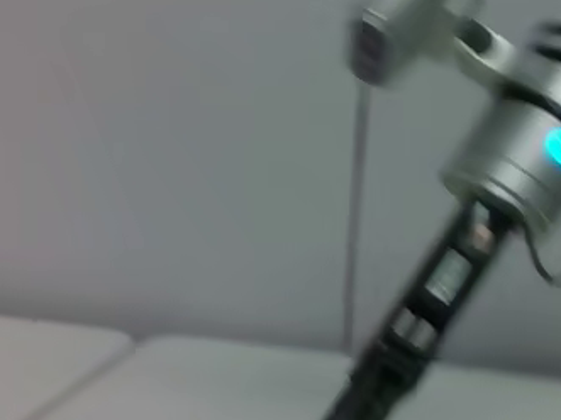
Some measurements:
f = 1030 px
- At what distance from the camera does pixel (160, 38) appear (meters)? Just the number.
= 0.829
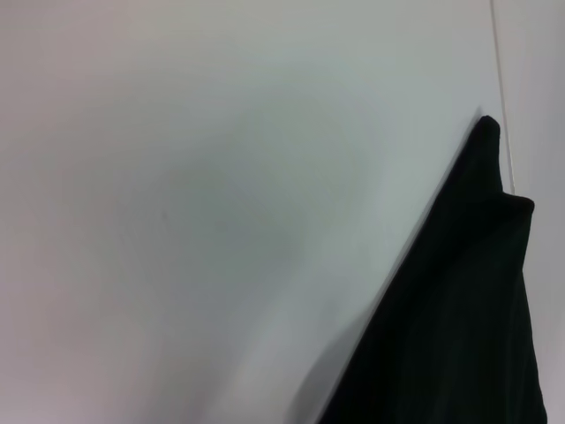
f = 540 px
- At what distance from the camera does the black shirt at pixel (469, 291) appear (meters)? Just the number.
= 0.258
